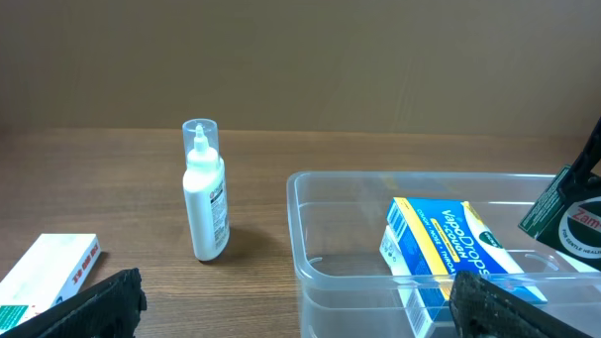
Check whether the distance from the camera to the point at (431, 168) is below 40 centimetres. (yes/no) no
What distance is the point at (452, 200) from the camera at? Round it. Its depth is about 0.31 metres.
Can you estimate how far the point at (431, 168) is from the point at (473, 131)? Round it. Around 0.21 metres, point to point.
